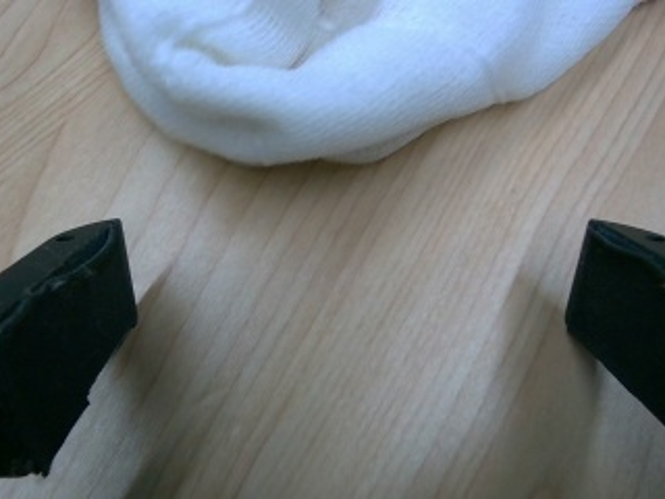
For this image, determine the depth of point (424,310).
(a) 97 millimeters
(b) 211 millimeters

(a)

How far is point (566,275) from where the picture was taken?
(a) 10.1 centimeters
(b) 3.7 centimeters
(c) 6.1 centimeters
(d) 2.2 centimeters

(a)

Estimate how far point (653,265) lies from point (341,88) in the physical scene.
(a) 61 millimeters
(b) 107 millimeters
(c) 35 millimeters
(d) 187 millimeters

(a)

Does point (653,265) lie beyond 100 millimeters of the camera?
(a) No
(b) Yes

(a)

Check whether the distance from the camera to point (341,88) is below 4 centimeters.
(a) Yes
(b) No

(b)

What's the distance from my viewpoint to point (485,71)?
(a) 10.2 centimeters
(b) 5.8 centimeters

(a)

